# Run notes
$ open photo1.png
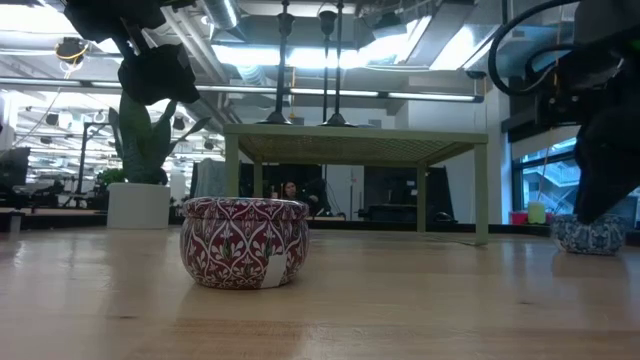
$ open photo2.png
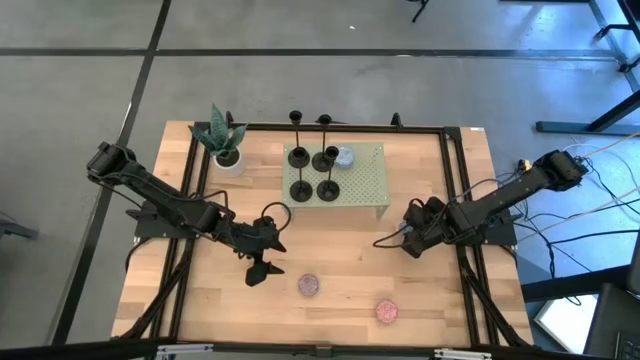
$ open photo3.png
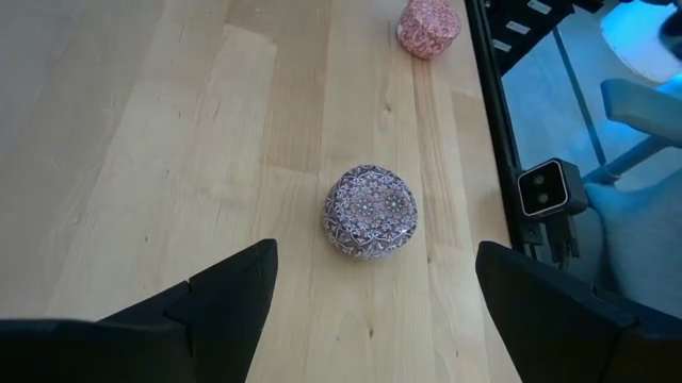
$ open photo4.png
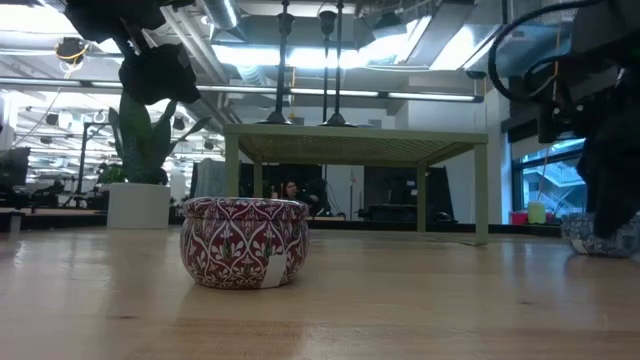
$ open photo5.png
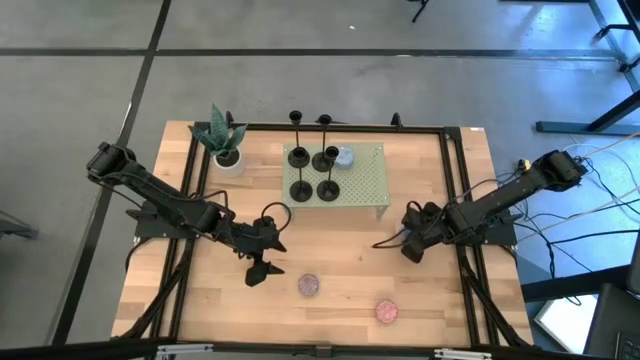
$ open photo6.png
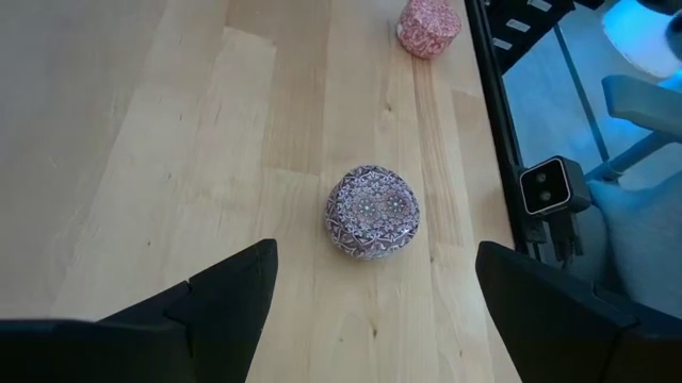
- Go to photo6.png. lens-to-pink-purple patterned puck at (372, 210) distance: 231 mm
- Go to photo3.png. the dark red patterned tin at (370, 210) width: 67 mm
